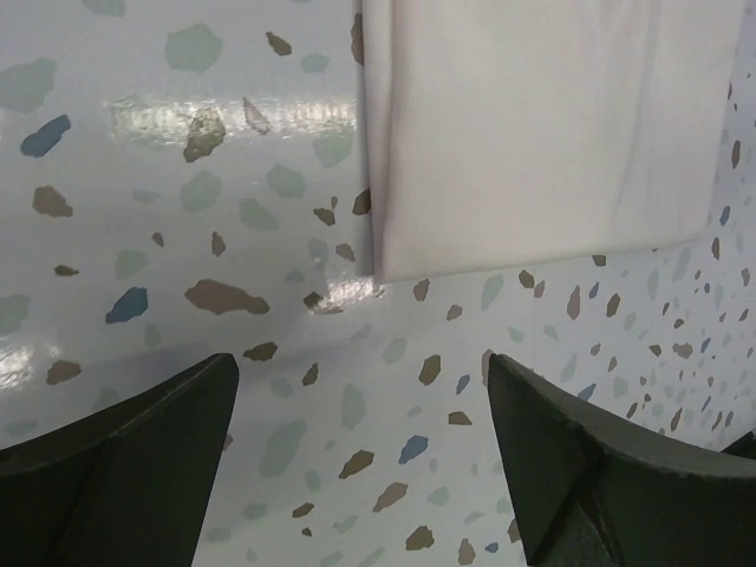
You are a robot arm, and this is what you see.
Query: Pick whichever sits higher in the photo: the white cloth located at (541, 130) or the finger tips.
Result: The white cloth located at (541, 130).
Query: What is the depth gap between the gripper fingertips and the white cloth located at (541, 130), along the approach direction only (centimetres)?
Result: 11.4 cm.
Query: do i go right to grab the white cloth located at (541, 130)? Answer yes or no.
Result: Yes.
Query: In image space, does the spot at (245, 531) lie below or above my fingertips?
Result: Below.
